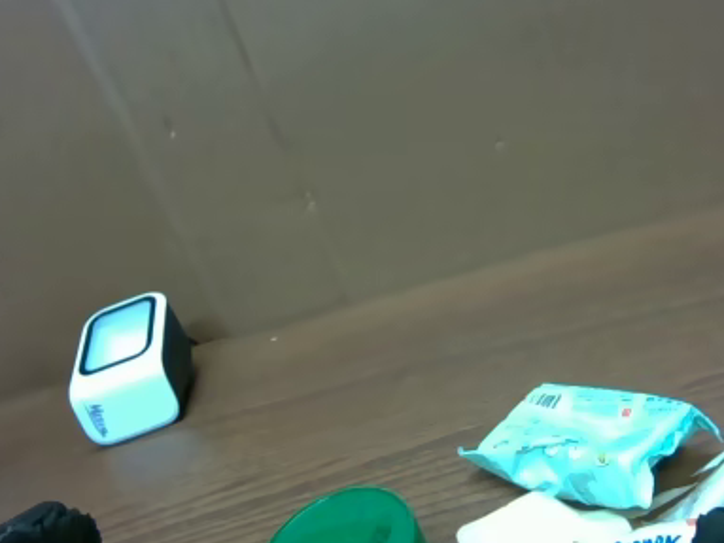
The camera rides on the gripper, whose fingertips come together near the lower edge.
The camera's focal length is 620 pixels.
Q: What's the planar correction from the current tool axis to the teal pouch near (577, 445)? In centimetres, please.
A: right by 9; down by 12
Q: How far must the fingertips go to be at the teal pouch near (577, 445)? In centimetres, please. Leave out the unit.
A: 24
